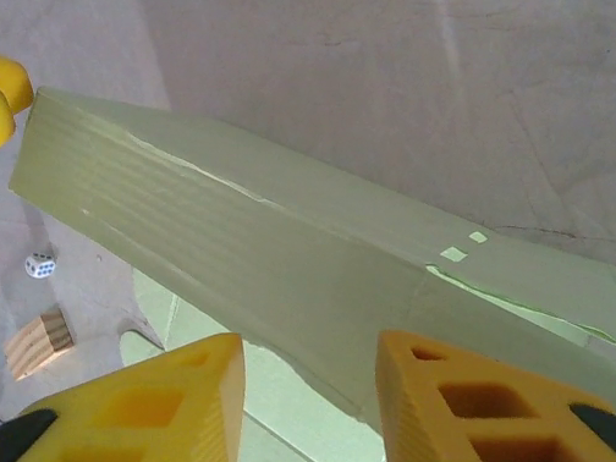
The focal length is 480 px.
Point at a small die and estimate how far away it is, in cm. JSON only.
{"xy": [39, 265], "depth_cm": 32.3}
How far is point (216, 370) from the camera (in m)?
0.074
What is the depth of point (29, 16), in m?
0.329
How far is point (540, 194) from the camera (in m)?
0.181
